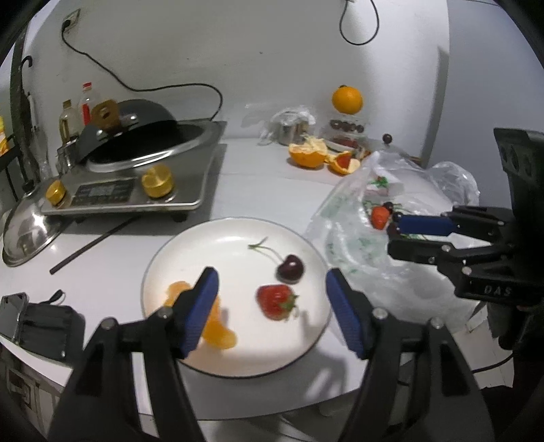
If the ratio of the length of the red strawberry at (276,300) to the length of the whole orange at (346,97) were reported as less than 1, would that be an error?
no
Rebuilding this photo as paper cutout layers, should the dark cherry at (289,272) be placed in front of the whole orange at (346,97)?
yes
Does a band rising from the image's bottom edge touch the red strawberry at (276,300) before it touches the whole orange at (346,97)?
yes
